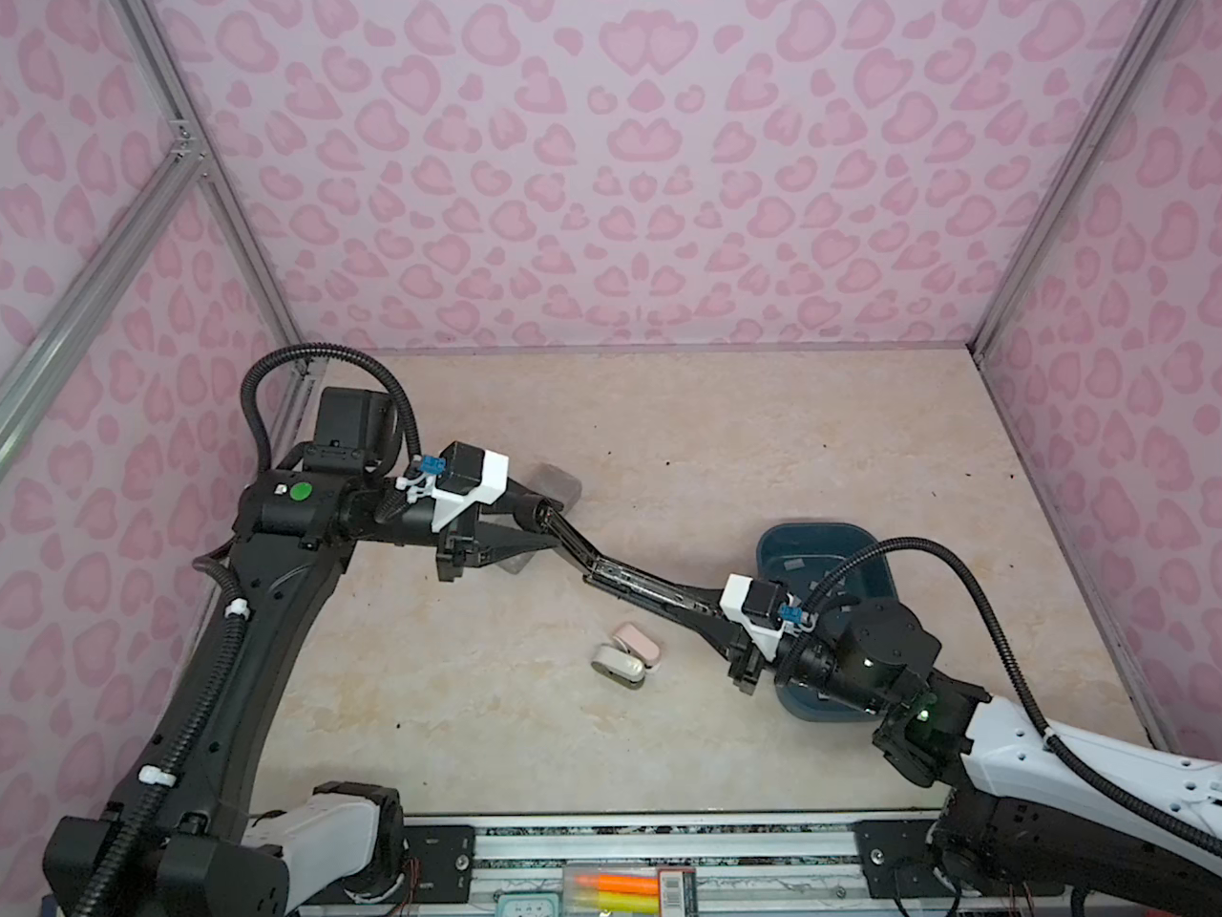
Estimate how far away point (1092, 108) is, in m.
0.94
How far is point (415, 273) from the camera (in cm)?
114.4
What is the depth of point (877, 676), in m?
0.58
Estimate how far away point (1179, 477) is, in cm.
86.8
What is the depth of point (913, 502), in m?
1.04
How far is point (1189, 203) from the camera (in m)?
0.85
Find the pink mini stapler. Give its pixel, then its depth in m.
(634, 640), 0.877 m
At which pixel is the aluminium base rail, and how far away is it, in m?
(848, 879), 0.740 m
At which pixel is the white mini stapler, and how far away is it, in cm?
(613, 663), 86.4 cm
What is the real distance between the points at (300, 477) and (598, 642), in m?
0.50
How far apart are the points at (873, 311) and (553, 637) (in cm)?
76.0
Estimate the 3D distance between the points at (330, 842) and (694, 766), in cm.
40.9
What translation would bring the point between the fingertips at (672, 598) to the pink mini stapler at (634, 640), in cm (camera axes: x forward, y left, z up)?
17.7, 3.0, -9.8
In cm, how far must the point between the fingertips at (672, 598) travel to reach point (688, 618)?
2.4
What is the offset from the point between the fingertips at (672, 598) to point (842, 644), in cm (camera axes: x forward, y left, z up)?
-10.0, -13.3, -1.2
